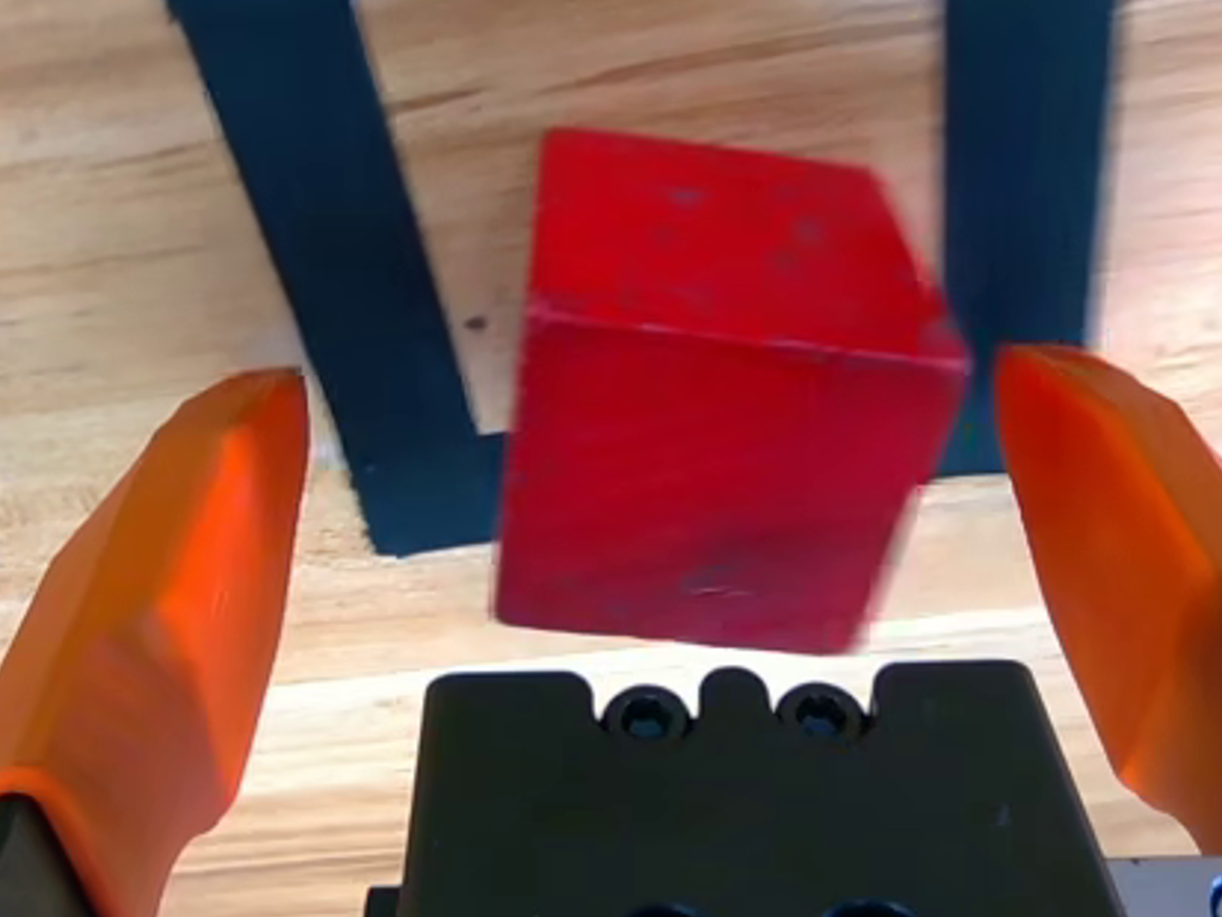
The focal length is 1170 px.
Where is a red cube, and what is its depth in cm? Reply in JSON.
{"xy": [720, 394], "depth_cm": 10.6}
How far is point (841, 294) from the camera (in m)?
0.111
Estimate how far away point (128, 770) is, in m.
0.091
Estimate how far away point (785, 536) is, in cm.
11.5
